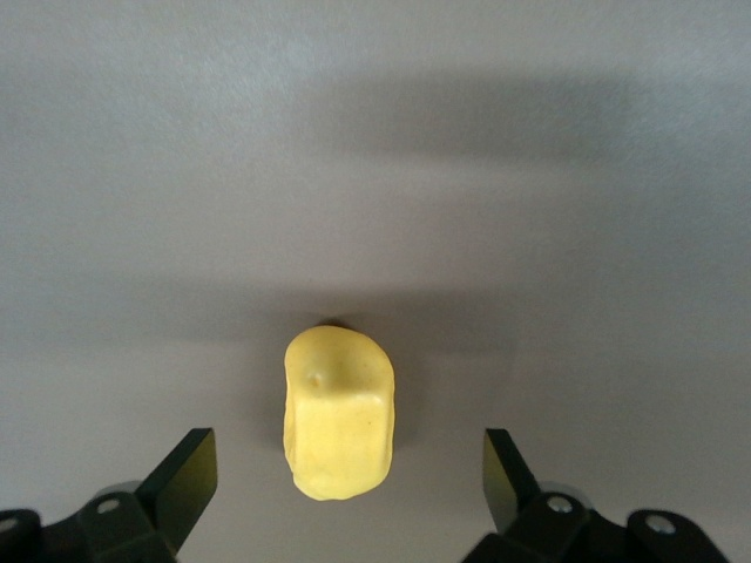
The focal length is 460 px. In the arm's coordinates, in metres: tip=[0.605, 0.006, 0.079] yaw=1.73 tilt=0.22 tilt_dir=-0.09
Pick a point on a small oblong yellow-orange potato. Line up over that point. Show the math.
Small oblong yellow-orange potato: at (340, 372)
Going straight down, the gripper lands at: (356, 420)
Error right in the image ~ -0.007 m
Error up in the image ~ 0.019 m
Image right, in the arm's axes = (cos(yaw), sin(yaw)) = (cos(1.73), sin(1.73)) = (-0.159, 0.987)
Image up, in the arm's axes = (-sin(yaw), cos(yaw)) = (-0.987, -0.159)
Move = error right * image right + error up * image up = -0.007 * (-0.159, 0.987) + 0.019 * (-0.987, -0.159) = (-0.018, -0.010) m
New position = tip + move = (0.605, 0.006) + (-0.018, -0.010) = (0.587, -0.004) m
Length of the move = sqrt((-0.018)**2 + (-0.010)**2) = 0.021 m
Lined up before the move (within 0.02 m)? 0.021 >= 0.02, so no
